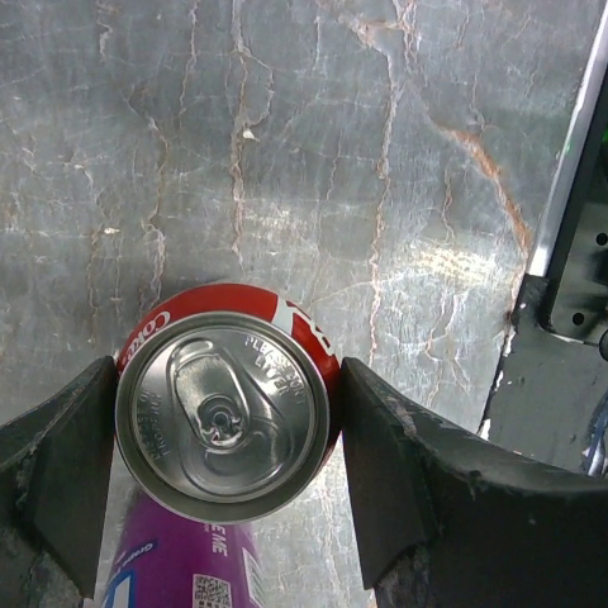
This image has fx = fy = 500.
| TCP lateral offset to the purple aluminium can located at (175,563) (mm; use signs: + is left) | 20 |
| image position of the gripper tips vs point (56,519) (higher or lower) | higher |
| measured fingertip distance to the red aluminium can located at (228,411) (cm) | 2.4 |
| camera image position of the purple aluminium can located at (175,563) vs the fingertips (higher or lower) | lower |
